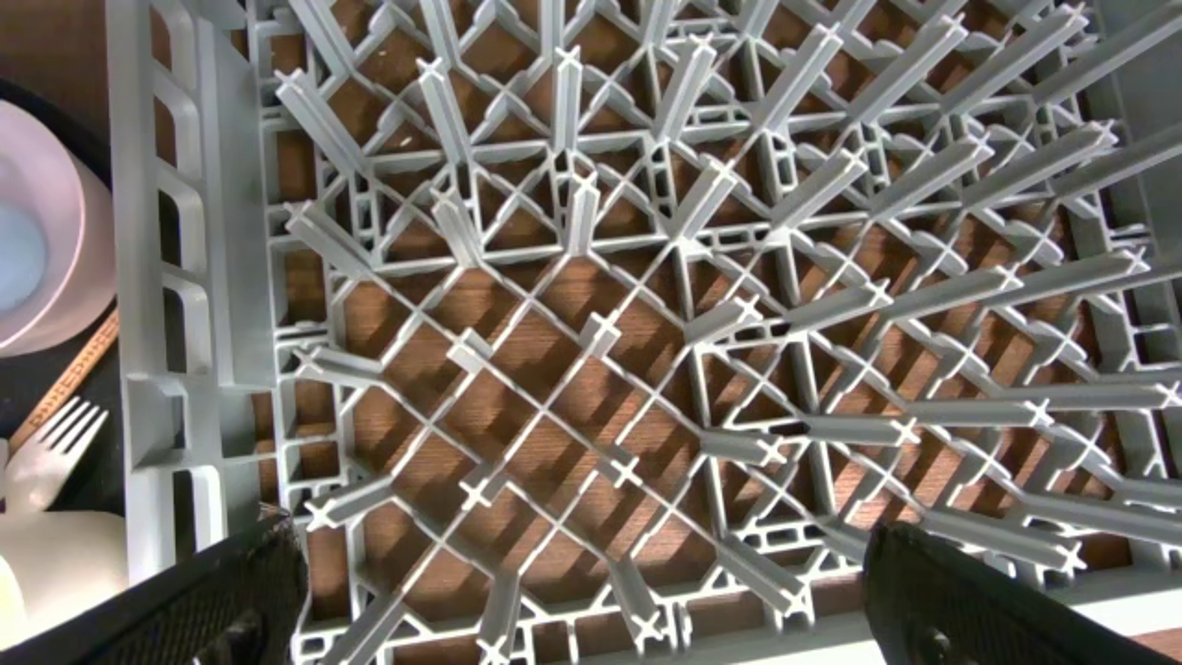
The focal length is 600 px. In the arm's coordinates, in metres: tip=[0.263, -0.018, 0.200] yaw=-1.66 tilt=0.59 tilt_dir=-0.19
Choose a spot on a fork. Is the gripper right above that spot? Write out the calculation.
Fork: at (43, 462)
Spot straight below the gripper: (558, 465)
Error right in the picture ~ -0.239 m
Error up in the picture ~ 0.000 m
Picture right, in the arm's axes = (cos(yaw), sin(yaw)) = (cos(-1.66), sin(-1.66)) = (-0.089, -0.996)
Picture up, in the arm's axes = (-sin(yaw), cos(yaw)) = (0.996, -0.089)
Move = error right * picture right + error up * picture up = -0.239 * (-0.089, -0.996) + 0.000 * (0.996, -0.089) = (0.021, 0.238) m
Target = tip + move = (0.263, -0.018) + (0.021, 0.238) = (0.284, 0.220) m
Distance to move = sqrt(0.021**2 + 0.238**2) = 0.239 m
Lined up (within 0.02 m)? 0.239 >= 0.02, so no
